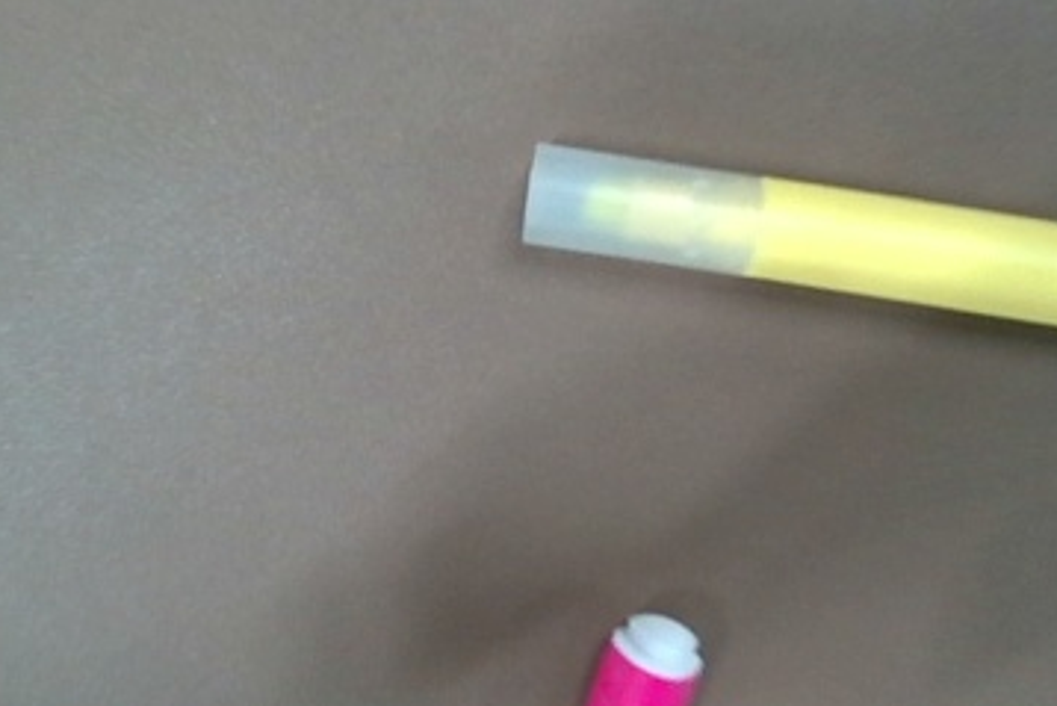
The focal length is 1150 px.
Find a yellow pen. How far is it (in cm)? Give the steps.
Pixel: (745, 225)
Endpoints: (950, 309), (965, 206)
Size in the image = √((965 - 950)² + (309 - 206)²) = 104 px
Actual size ≈ 1.6 cm
Distance from the camera = focal length × actual size / size in the image = 1150 × 1.6 / 104 = 17.7 cm
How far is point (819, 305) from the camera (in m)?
0.18
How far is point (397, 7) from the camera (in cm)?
17.6
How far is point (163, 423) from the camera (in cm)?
19.0
